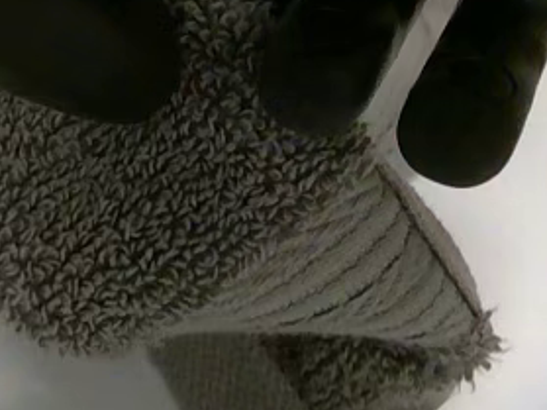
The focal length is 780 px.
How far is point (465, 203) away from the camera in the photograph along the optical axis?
15.27 inches

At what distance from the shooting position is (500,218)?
1.272 ft

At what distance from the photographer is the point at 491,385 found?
0.33 metres

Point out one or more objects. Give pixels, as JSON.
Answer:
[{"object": "towel", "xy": [144, 212]}]

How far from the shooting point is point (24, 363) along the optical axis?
0.27 meters
